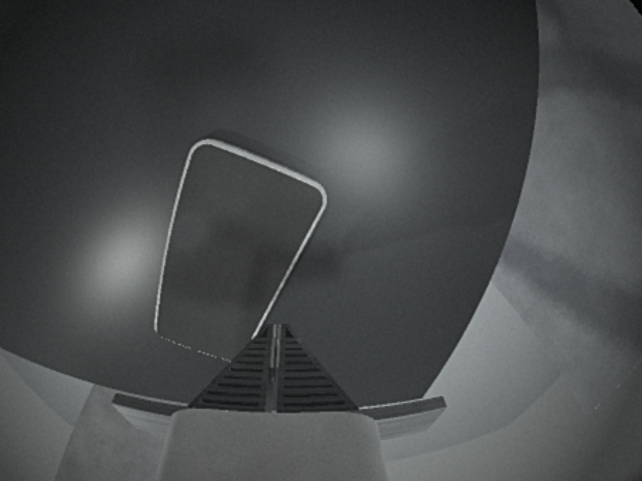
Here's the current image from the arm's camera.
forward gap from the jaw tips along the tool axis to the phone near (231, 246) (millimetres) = 35
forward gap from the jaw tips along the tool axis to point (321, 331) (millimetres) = 44
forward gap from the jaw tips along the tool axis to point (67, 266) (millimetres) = 42
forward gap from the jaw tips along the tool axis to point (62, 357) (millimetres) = 42
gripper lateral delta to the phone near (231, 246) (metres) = 0.027 left
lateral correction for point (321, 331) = right
